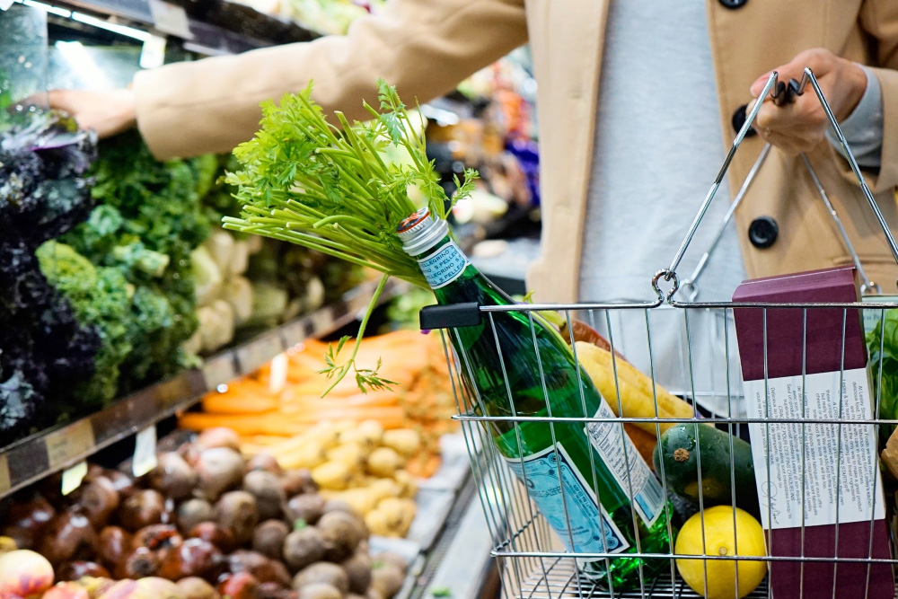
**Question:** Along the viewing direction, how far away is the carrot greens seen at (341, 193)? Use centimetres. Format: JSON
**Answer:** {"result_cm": 74.6}

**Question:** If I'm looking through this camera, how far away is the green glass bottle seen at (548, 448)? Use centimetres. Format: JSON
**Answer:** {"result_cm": 76.8}

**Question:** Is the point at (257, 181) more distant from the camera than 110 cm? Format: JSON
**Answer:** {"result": false}

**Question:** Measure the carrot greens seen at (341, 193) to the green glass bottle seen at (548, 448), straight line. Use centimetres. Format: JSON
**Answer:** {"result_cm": 20.4}

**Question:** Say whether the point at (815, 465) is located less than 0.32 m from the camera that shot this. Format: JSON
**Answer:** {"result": false}

